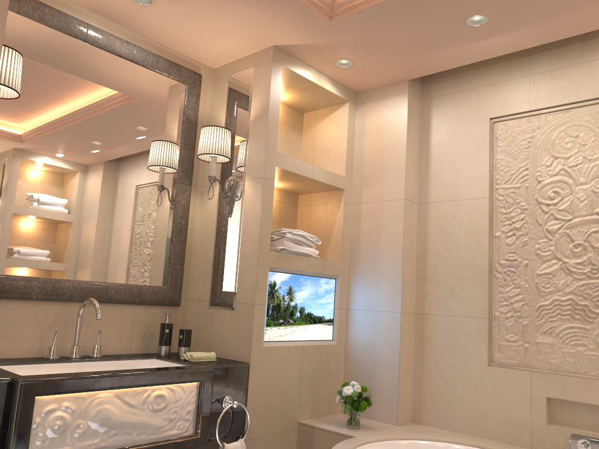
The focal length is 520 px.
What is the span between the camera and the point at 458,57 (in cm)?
276

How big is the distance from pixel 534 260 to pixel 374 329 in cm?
93

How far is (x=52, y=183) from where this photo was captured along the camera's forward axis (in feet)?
7.60

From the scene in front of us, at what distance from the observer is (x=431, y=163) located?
3044 mm

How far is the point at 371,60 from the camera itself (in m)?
2.85

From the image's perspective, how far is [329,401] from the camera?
294 cm

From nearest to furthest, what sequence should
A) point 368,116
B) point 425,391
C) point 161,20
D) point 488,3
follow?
point 488,3 < point 161,20 < point 425,391 < point 368,116

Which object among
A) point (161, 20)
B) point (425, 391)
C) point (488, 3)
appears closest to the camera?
point (488, 3)

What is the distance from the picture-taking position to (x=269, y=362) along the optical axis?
8.56 feet

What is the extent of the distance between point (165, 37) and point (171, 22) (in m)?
0.17

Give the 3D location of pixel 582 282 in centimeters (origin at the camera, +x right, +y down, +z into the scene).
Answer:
(134, 27, 245)

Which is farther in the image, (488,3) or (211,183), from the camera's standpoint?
(211,183)

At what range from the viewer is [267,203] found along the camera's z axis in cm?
265

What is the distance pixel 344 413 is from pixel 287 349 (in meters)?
0.43

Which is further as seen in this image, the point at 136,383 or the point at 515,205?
the point at 515,205

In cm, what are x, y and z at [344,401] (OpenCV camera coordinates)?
(24, 94, 276)

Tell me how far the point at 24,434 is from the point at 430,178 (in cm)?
234

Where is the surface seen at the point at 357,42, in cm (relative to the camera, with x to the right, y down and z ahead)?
(30, -94, 267)

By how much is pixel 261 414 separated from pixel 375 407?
2.30 ft

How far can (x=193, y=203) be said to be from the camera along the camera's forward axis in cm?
291

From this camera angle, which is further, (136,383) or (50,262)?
(50,262)

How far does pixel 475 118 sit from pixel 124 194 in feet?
6.35

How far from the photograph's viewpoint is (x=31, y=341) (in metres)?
2.23
